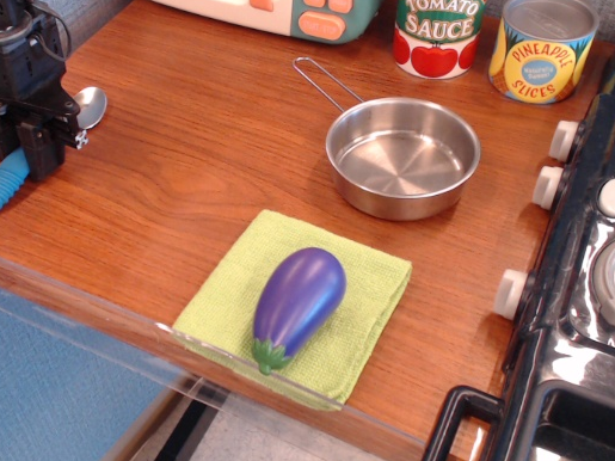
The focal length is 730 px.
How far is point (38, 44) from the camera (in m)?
0.455
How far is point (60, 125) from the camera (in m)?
0.467
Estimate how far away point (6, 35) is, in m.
0.428
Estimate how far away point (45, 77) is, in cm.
46.9
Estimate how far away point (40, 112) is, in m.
0.466
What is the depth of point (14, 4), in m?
0.429
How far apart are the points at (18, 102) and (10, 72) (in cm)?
2.1
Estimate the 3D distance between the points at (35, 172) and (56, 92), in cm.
5.9
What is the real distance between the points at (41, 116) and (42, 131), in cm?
1.0
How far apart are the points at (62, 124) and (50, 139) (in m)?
0.012
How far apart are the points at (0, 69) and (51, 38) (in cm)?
3.9
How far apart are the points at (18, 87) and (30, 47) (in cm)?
2.6
